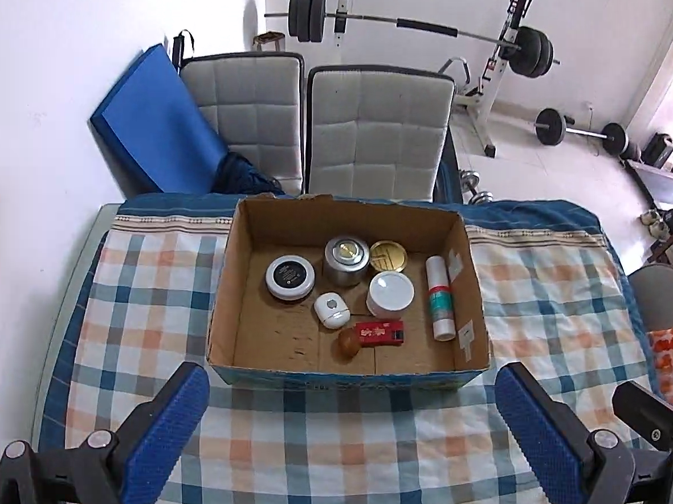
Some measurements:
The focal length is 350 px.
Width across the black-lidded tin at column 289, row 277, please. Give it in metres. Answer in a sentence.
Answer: Side to side, the width of the black-lidded tin at column 289, row 277 is about 0.076 m.
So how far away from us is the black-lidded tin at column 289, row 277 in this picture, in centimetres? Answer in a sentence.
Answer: In this image, the depth of the black-lidded tin at column 289, row 277 is roughly 51.6 cm.
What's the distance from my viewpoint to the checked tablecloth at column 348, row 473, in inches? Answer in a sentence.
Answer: From the lens, the checked tablecloth at column 348, row 473 is about 15.5 in away.
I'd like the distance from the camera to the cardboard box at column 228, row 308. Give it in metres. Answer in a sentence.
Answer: In this image, the depth of the cardboard box at column 228, row 308 is roughly 0.444 m.
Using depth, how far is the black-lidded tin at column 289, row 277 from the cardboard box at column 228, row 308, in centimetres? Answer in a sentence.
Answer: The estimated distance from the cardboard box at column 228, row 308 to the black-lidded tin at column 289, row 277 is 10.8 cm.
